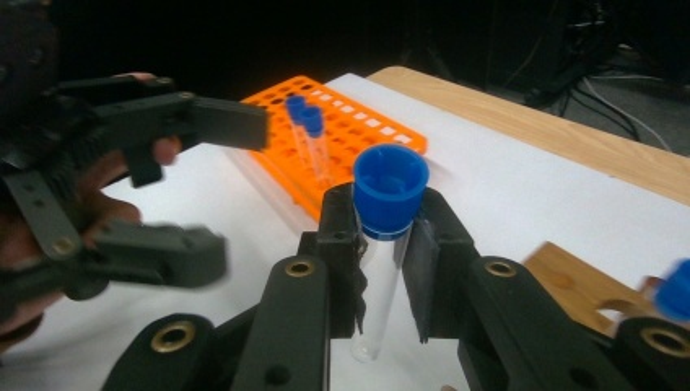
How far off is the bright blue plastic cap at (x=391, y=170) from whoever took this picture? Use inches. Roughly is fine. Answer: Approximately 3 in.
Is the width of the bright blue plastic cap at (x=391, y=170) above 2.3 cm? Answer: No
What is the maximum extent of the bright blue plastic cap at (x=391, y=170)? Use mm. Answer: around 18 mm
